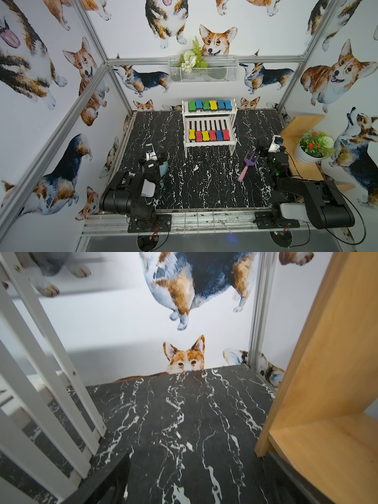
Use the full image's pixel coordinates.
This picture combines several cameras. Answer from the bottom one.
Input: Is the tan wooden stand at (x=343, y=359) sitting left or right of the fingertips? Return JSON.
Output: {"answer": "right"}
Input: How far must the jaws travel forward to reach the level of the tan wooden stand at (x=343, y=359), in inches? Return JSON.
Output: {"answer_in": 2.7}
